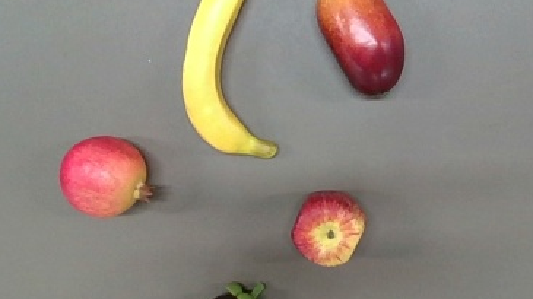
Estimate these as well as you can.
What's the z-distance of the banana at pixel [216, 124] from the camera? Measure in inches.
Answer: around 21.1 inches
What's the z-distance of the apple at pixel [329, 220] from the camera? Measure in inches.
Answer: around 20.3 inches
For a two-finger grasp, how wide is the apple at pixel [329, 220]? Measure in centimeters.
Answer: around 6.0 centimeters
